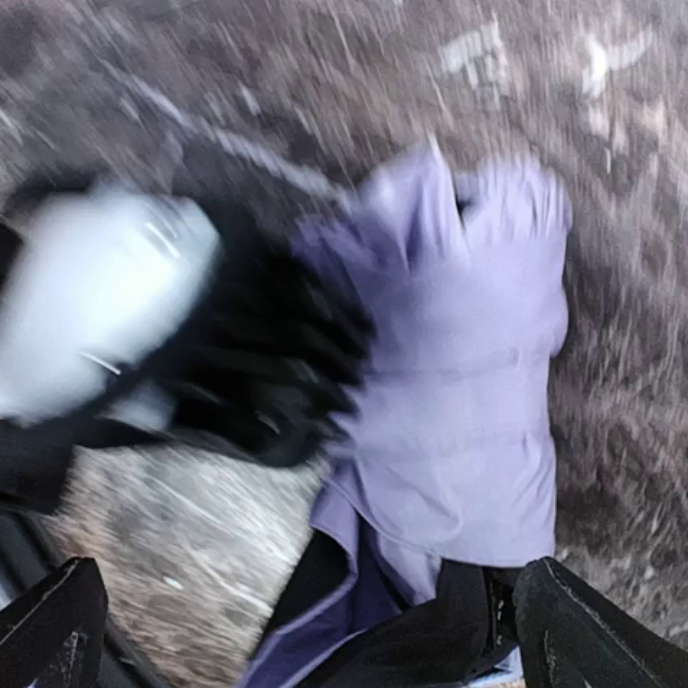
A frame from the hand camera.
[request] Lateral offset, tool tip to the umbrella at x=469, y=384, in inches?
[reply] right: 1.6
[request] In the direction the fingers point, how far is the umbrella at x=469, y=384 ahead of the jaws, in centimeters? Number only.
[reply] 4.6
